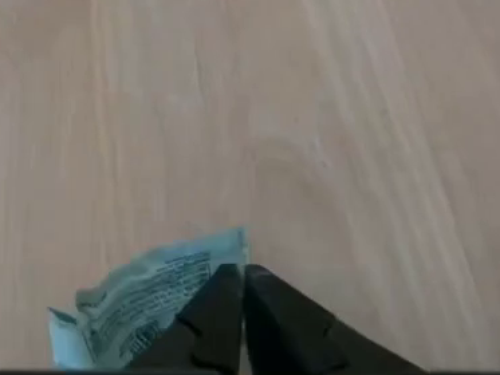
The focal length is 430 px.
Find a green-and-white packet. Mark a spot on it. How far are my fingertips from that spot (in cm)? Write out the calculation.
Where the fingertips would meet: at (239, 280), depth: about 10.9 cm
Green-and-white packet: at (128, 310), depth: about 11.4 cm
Forward = object depth - fingertip depth = 11.4 - 10.9 = 0.5 cm
Right of the fingertips: about -2.9 cm
Down from the fingertips: about 0.9 cm
Total distance = sqrt(forward^2 + right^2 + down^2) = sqrt(0.5^2 + (-2.9)^2 + 0.9^2) = 3.1 cm
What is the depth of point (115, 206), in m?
0.126
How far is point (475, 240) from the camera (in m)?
0.106
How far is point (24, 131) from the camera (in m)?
0.141
